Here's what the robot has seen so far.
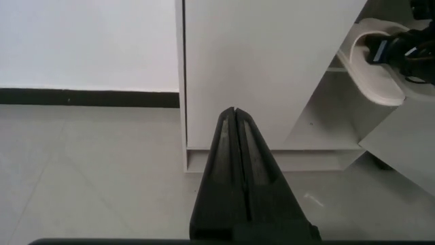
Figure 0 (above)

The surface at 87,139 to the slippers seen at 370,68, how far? They're about 83.4cm apart.
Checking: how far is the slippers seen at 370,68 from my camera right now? 42.8cm, roughly.
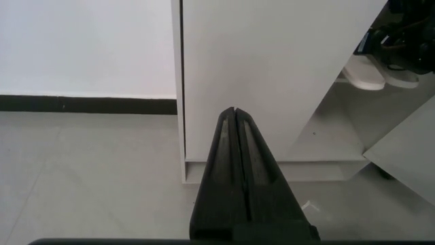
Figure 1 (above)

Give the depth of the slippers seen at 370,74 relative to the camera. 42.1cm, roughly.
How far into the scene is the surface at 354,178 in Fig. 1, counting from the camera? It's about 78.8cm away.
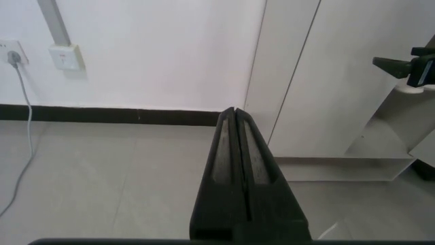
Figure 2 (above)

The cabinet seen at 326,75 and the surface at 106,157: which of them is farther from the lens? The surface at 106,157 is farther.
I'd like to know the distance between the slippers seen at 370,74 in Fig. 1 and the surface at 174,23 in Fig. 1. That's roughly 38.0cm.
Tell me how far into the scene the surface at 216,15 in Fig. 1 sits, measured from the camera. The surface at 216,15 in Fig. 1 sits about 28.7cm away.
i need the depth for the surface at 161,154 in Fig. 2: The camera is 85.1cm from the surface at 161,154 in Fig. 2.
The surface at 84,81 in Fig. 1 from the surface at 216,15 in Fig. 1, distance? Close to 60.0cm.
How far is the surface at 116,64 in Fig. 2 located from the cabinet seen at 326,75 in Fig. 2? About 65.5cm, straight-line.
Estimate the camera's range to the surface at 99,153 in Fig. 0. 73.2cm or so.
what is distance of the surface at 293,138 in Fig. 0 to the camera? Somewhere near 66.2cm.
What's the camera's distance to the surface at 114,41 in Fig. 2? It's 70.5cm away.
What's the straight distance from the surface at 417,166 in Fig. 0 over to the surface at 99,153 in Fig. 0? That's roughly 91.3cm.
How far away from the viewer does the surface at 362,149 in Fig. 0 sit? Roughly 66.7cm.
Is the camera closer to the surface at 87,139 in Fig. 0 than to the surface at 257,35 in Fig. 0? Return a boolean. False
